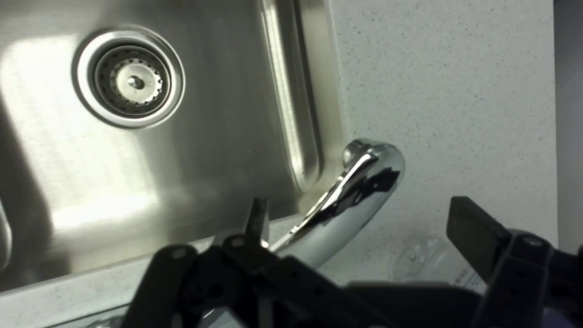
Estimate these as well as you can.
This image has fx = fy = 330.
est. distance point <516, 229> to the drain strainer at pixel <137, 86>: 47.4 cm
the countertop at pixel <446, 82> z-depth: 32.9 cm
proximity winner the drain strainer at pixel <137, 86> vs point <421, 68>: point <421, 68>
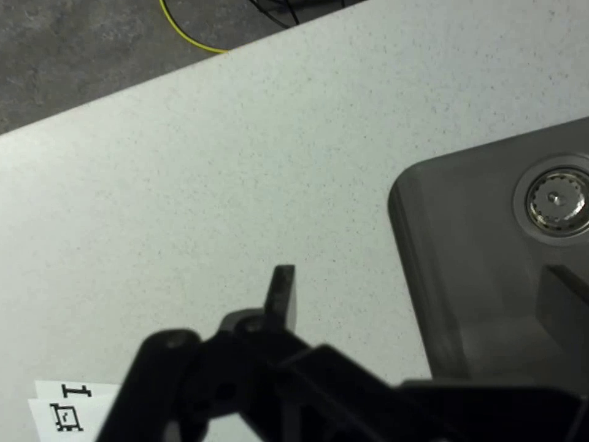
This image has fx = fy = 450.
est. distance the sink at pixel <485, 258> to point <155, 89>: 43.8 cm
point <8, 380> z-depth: 61.3 cm
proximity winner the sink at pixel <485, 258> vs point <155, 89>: point <155, 89>
